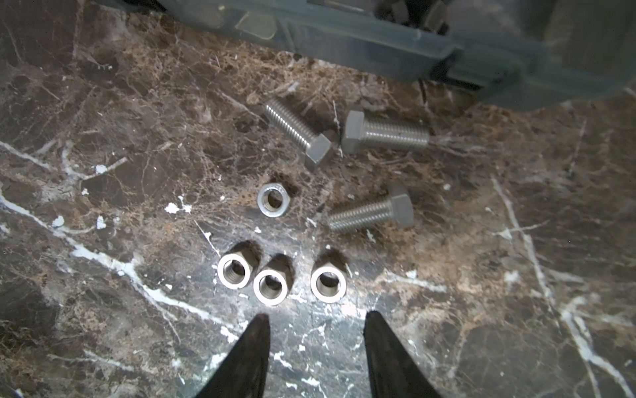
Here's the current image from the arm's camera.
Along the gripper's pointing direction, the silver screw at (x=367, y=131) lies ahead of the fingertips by 6.7 cm.
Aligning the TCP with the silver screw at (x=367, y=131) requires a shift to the right.
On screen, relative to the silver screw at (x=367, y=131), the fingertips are lower.
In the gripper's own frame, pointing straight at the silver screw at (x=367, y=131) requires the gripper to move up.
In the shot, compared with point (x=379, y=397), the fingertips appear higher.
